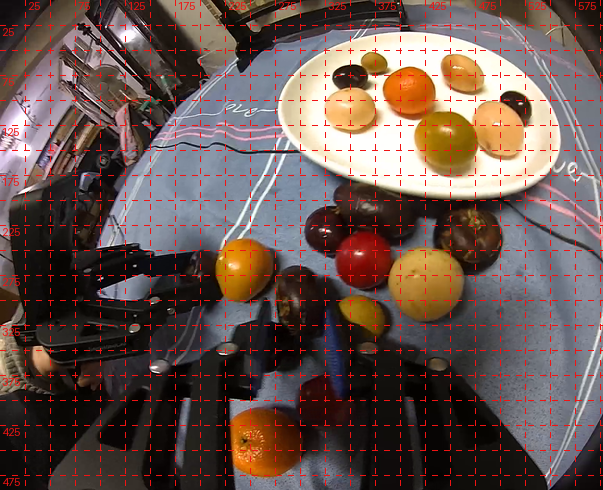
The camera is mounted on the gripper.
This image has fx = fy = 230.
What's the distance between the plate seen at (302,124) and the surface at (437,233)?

13.5cm

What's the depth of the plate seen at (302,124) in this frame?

17.4cm

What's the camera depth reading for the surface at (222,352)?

7.4cm

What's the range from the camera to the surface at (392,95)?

14.1cm

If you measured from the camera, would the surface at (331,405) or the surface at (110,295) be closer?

the surface at (331,405)

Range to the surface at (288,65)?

28.5cm

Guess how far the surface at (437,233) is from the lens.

11.1cm

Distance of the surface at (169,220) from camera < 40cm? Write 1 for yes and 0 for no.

1

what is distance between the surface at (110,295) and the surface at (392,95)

43.0cm

